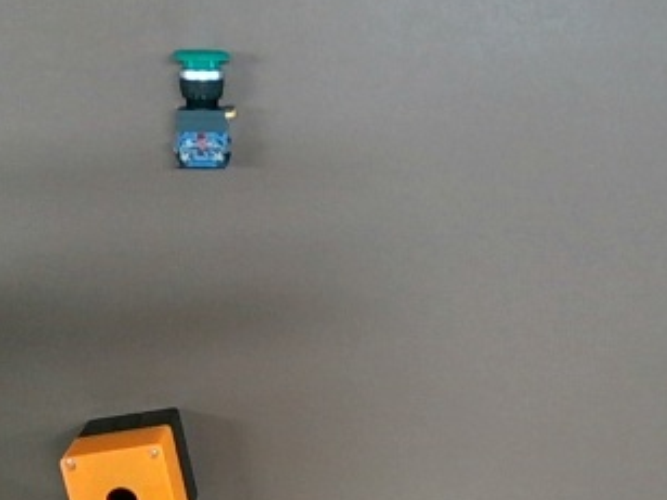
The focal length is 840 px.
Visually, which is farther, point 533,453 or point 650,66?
point 533,453

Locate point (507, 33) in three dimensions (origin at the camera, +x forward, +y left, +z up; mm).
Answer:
(574, -121, 150)

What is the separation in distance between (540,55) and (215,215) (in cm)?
25.6

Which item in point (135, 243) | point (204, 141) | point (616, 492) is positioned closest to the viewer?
point (204, 141)

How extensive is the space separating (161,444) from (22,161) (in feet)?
0.728

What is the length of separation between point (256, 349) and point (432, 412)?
142 millimetres

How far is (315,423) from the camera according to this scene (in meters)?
0.645

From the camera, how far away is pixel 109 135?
0.596m

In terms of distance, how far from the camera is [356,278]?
2.024 ft

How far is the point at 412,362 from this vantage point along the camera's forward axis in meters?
0.631

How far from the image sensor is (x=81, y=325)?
0.630 metres

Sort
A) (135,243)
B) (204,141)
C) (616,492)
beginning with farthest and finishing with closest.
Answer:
(616,492) → (135,243) → (204,141)

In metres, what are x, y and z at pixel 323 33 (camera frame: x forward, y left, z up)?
(0.577, 0.006, 0.148)

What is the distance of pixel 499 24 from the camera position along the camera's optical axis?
1.878ft

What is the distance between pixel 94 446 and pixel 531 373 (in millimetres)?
325

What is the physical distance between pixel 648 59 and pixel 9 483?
0.574 meters

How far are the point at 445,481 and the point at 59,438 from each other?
0.299 m

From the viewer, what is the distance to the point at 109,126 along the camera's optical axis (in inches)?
23.43

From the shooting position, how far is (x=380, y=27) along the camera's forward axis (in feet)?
1.885

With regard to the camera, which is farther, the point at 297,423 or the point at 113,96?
the point at 297,423

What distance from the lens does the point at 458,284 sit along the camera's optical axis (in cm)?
61.6

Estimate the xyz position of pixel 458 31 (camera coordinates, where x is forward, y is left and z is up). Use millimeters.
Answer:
(574, -86, 151)

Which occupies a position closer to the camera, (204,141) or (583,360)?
(204,141)
